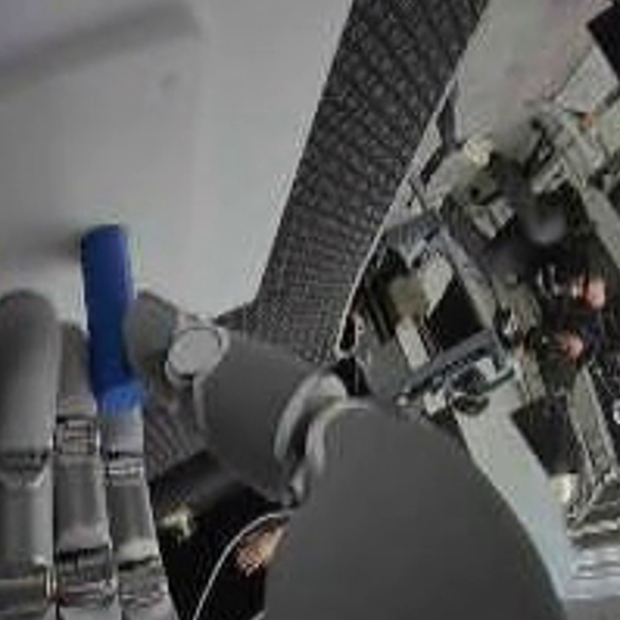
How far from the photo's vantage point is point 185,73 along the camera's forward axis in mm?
107

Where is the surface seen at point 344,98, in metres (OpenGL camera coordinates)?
(0.015, 0.067, -0.167)

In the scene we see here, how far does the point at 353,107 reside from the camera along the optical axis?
0.175 meters

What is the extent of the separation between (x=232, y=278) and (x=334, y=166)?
69mm

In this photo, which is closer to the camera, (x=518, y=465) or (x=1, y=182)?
(x=1, y=182)

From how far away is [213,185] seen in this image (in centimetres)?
15.1

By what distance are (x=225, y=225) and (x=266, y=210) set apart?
0.020 m

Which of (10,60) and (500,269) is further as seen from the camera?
(500,269)

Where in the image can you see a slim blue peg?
(107,313)

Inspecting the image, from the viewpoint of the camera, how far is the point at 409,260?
139.2 cm

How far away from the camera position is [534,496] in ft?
10.918

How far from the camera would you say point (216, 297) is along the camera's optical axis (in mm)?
226

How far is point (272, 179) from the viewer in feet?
0.561

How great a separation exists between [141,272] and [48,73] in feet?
0.297

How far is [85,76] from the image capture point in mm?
88

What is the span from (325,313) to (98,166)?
0.267 meters

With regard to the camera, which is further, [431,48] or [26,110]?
[431,48]

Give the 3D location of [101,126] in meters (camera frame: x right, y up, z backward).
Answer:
(-0.051, 0.042, -0.101)
